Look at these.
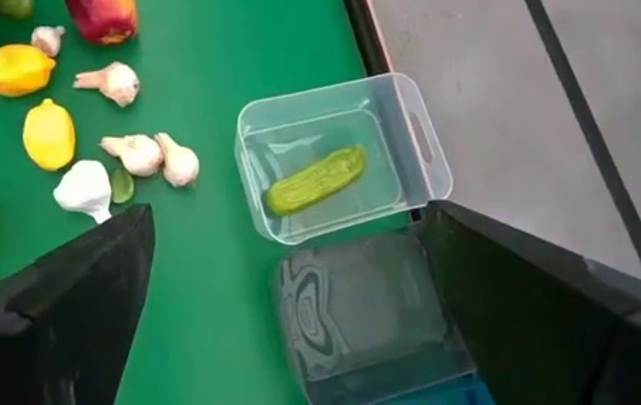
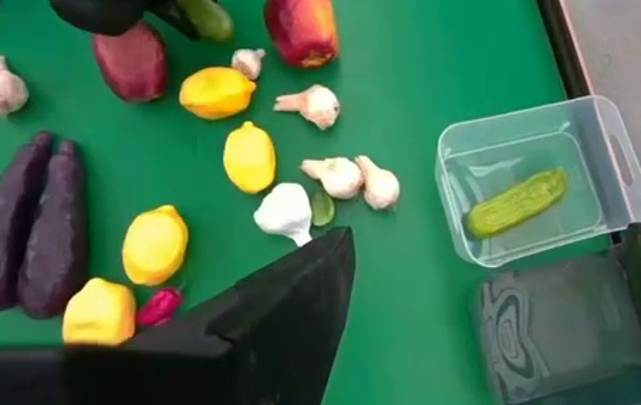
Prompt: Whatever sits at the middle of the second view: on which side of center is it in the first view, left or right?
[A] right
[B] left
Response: B

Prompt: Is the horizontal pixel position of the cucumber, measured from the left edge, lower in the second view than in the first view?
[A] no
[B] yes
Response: A

